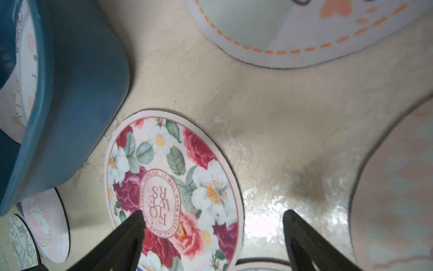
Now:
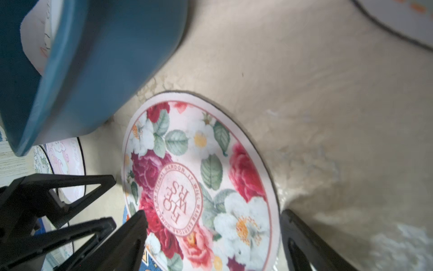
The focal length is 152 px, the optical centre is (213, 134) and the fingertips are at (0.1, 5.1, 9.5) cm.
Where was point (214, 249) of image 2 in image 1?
[200, 226]
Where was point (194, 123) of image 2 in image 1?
[152, 130]
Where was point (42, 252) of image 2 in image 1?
out of view
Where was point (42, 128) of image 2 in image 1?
[23, 179]
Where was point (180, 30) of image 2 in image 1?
[127, 81]
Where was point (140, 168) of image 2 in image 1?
[123, 194]
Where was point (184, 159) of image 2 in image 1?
[154, 163]
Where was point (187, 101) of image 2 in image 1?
[143, 117]
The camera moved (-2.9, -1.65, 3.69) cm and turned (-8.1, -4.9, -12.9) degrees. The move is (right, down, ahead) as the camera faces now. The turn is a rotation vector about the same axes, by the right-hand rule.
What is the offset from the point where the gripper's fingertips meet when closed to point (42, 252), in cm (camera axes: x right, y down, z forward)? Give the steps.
Same point in image 1: out of view, so can't triangulate
Depth by eye ≈ 12.6 cm
Right of the camera ≈ -14.2 cm
Down from the camera ≈ 9.2 cm
From the fingertips = (right, down, depth) - fingertips = (-14.2, 9.2, 12.6) - (0.1, 5.1, 9.5) = (-14.3, 4.1, 3.1) cm
Is that point where the fingertips would close? no
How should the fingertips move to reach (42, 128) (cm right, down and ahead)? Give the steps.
Same point in image 1: (23, 179)
Lens distortion: small, but non-square pixels can throw off triangulation
Depth by eye ≈ 11.0 cm
Right of the camera = (x - centre x) × depth / focal length = (42 - 213) × 11.0 / 152 = -12.4 cm
Down from the camera = (y - centre y) × depth / focal length = (128 - 134) × 11.0 / 152 = -0.4 cm
From the fingertips = (right, down, depth) - fingertips = (-12.4, -0.4, 11.0) - (0.1, 5.1, 9.5) = (-12.5, -5.5, 1.5) cm
Is that point where the fingertips would close? no
